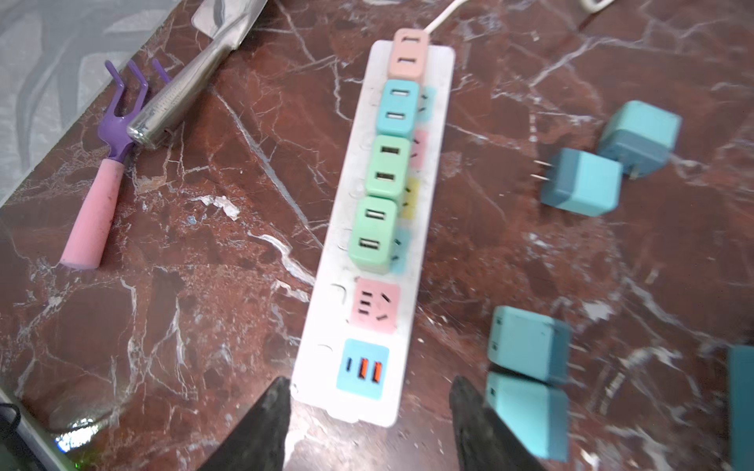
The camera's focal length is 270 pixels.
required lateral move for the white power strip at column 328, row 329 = left
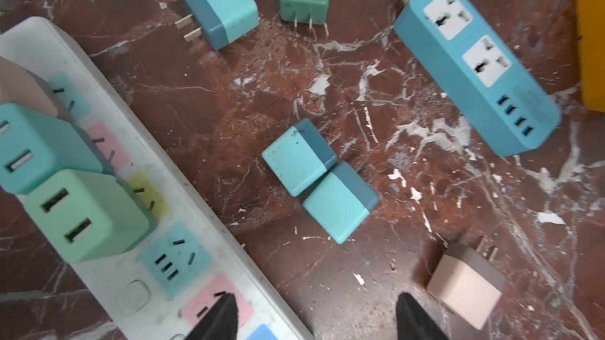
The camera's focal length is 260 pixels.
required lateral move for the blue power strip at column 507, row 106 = right
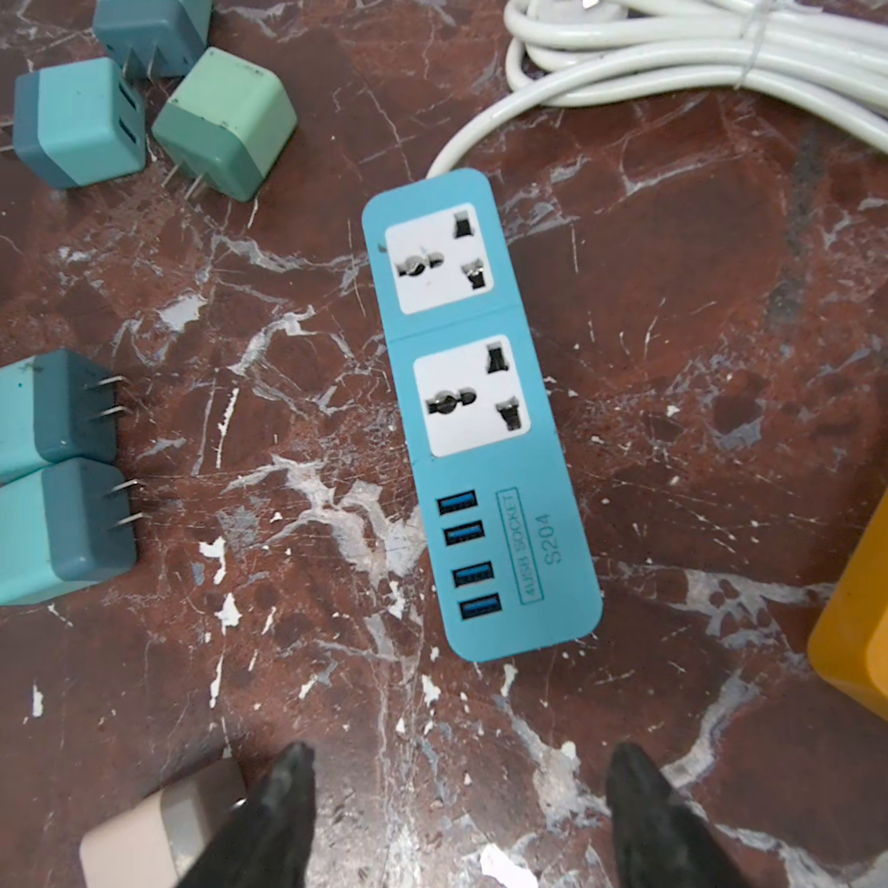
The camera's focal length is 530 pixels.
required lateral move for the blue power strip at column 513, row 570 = right
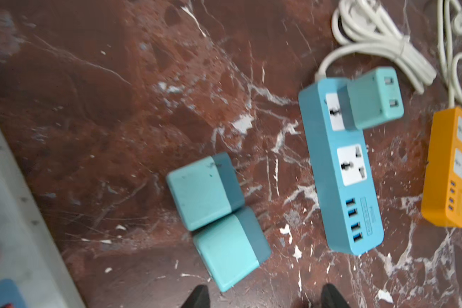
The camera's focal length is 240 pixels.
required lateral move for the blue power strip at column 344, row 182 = right
